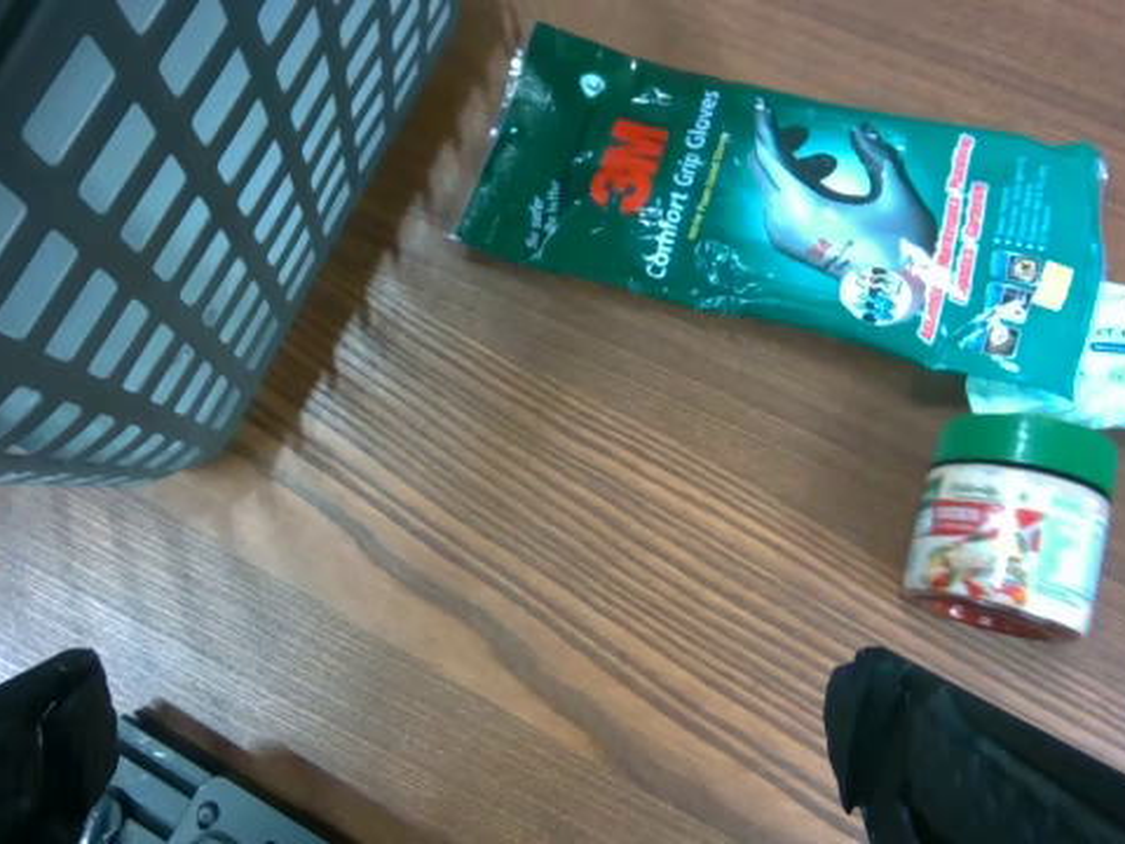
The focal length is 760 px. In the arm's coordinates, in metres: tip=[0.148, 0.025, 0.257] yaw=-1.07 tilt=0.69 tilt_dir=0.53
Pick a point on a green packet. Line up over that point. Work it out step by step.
Green packet: at (884, 230)
Going straight down, the gripper lands at: (492, 630)
Gap right in the picture ≈ 0.190 m
Gap up in the picture ≈ 0.189 m
Picture right, in the arm's axes = (cos(yaw), sin(yaw)) = (cos(-1.07), sin(-1.07)) = (0.480, -0.877)
Picture up, in the arm's axes = (-sin(yaw), cos(yaw)) = (0.877, 0.480)
Move = gap right × picture right + gap up × picture up = 0.190 × (0.480, -0.877) + 0.189 × (0.877, 0.480) = (0.257, -0.076) m
Target = tip + move = (0.148, 0.025) + (0.257, -0.076) = (0.405, -0.051) m
Distance to move = √(0.257² + (-0.076)²) = 0.268 m
Lined up already (within 0.02 m)? 0.268 ≥ 0.02, so no
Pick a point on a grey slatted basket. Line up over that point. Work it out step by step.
Grey slatted basket: at (36, 348)
Going straight down, the gripper lands at: (492, 630)
Gap right in the picture ≈ -0.112 m
Gap up in the picture ≈ 0.072 m
Picture right, in the arm's axes = (cos(yaw), sin(yaw)) = (cos(-1.07), sin(-1.07)) = (0.480, -0.877)
Picture up, in the arm's axes = (-sin(yaw), cos(yaw)) = (0.877, 0.480)
Move = gap right × picture right + gap up × picture up = -0.112 × (0.480, -0.877) + 0.072 × (0.877, 0.480) = (0.009, 0.133) m
Target = tip + move = (0.148, 0.025) + (0.009, 0.133) = (0.157, 0.158) m
Distance to move = √(0.009² + 0.133²) = 0.133 m
Lined up already (within 0.02 m)? 0.133 ≥ 0.02, so no
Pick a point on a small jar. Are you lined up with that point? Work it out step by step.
Small jar: at (1013, 512)
Going straight down, the gripper lands at: (492, 630)
Gap right in the picture ≈ 0.211 m
Gap up in the picture ≈ 0.049 m
Picture right, in the arm's axes = (cos(yaw), sin(yaw)) = (cos(-1.07), sin(-1.07)) = (0.480, -0.877)
Picture up, in the arm's axes = (-sin(yaw), cos(yaw)) = (0.877, 0.480)
Move = gap right × picture right + gap up × picture up = 0.211 × (0.480, -0.877) + 0.049 × (0.877, 0.480) = (0.144, -0.162) m
Target = tip + move = (0.148, 0.025) + (0.144, -0.162) = (0.292, -0.137) m
Distance to move = √(0.144² + (-0.162)²) = 0.217 m
Lined up (within 0.02 m)? 0.217 ≥ 0.02, so no
